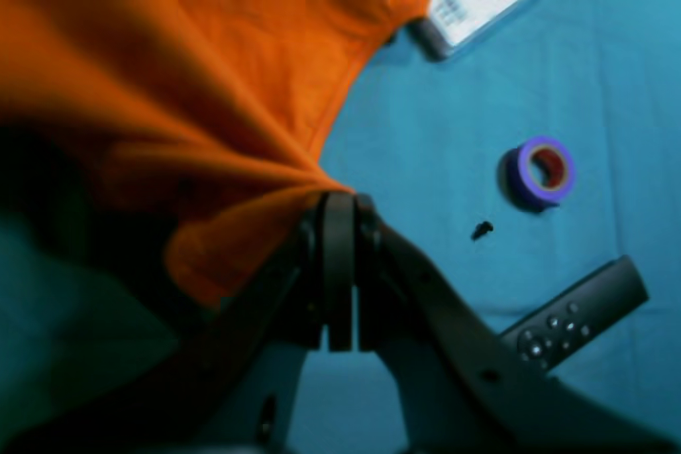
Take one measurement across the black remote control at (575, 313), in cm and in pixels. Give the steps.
Actual size ≈ 4.2 cm
Opposite edges: (562, 292), (592, 339)
Size in the image = √((592 - 562)² + (339 - 292)²) = 56 px
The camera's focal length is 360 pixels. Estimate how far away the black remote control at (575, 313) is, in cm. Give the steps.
Depth = focal length · actual size / size in the image = 360 · 4.2 / 56 = 27.0 cm
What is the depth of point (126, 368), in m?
0.203
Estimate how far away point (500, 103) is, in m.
0.293
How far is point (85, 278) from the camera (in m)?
0.204
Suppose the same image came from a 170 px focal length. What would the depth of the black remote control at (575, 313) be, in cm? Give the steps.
Depth = focal length · actual size / size in the image = 170 · 4.2 / 56 = 12.8 cm
